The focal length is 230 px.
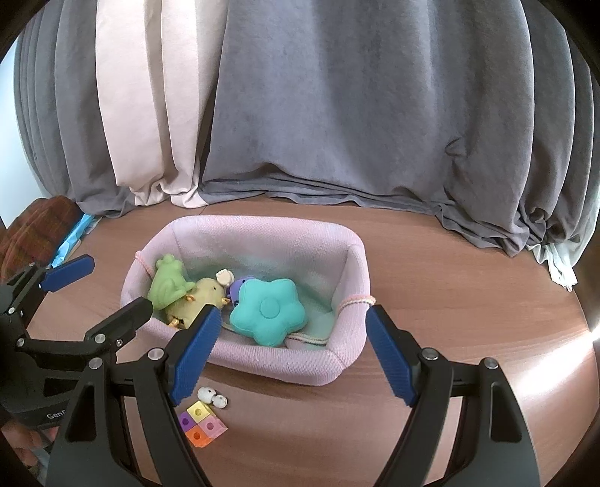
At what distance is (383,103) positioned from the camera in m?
0.308

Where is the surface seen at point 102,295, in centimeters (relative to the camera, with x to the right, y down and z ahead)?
(-34.8, 9.4, 30.4)

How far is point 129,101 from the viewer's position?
284 mm

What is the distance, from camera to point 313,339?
219 mm

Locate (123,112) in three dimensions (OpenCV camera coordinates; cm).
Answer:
(-31.9, -24.5, 28.9)

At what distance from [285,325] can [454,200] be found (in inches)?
16.70

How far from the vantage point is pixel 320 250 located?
22.1 centimetres

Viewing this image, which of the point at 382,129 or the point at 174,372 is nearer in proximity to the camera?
the point at 174,372

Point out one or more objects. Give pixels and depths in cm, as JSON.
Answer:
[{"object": "pink knitted basket", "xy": [292, 369], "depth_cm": 13.4}, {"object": "four-colour block", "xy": [202, 423], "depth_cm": 16.3}, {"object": "green frog toy", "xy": [168, 281], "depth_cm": 19.8}, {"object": "yellow chick", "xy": [199, 296], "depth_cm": 22.1}, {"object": "teal flower cushion", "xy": [267, 310], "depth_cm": 22.2}]

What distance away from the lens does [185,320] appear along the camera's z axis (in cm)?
20.6

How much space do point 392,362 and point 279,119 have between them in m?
0.377

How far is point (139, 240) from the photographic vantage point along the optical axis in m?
0.416

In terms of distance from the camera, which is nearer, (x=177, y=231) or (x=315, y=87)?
(x=177, y=231)

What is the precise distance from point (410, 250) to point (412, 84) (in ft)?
0.897

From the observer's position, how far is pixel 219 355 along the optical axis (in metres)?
0.141

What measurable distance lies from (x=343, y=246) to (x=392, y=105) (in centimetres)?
26.8

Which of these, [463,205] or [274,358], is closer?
[274,358]

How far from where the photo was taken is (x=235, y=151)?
38.8 cm
